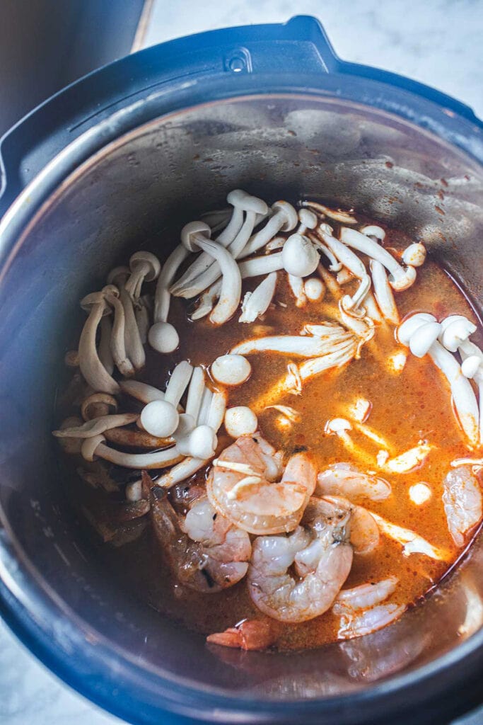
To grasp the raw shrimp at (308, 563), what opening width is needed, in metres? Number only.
0.044

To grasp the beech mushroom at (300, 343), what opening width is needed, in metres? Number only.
0.015

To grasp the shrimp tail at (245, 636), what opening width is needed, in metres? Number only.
0.013

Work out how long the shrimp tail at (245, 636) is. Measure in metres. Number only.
0.030

